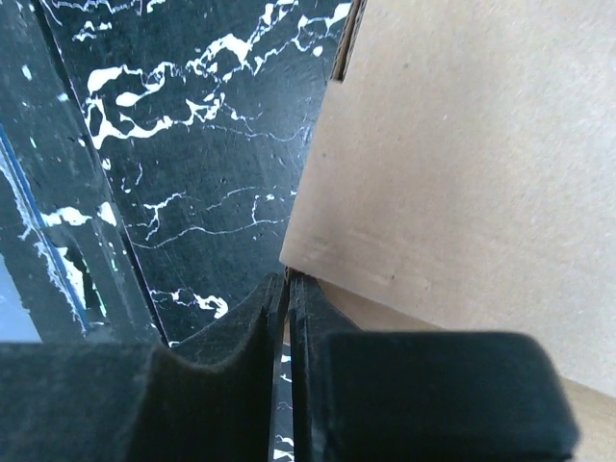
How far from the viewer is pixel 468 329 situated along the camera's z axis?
118 mm

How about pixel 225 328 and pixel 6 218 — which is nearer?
pixel 225 328

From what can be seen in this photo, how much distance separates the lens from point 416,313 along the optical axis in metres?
0.123

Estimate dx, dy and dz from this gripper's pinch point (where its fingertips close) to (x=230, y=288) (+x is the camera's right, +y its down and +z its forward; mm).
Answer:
(-38, 15, 76)

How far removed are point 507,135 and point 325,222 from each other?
0.056m

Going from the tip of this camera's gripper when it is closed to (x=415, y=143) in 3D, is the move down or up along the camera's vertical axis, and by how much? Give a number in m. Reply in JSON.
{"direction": "up", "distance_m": 0.042}

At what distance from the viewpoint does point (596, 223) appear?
0.316 ft

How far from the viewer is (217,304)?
23.2 cm

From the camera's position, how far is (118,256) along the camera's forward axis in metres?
0.250

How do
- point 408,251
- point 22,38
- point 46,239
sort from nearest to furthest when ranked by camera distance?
1. point 408,251
2. point 22,38
3. point 46,239

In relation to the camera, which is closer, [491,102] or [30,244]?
[491,102]

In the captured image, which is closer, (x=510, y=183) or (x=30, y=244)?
(x=510, y=183)

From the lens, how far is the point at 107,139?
218 millimetres

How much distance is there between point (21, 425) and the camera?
2.9 centimetres

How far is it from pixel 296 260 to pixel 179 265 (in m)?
0.128

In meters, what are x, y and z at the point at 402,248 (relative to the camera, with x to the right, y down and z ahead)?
(0.028, 0.004, 0.115)

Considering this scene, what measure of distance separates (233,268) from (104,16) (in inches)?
5.85

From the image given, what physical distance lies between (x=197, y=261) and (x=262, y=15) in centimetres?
13.6

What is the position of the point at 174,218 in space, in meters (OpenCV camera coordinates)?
(-0.078, -0.010, 0.221)

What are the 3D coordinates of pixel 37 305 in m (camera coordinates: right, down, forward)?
(-0.209, 0.055, 0.288)

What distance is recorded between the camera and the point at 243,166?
197mm

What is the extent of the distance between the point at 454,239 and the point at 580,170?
0.035 meters

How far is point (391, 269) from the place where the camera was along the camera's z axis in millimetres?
119

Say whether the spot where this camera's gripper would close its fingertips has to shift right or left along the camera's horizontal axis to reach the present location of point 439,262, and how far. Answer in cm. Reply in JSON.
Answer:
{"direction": "right", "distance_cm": 4.7}

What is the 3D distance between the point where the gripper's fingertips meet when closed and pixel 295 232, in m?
0.030

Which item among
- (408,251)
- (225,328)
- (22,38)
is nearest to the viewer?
(225,328)

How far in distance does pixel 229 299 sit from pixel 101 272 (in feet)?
0.333
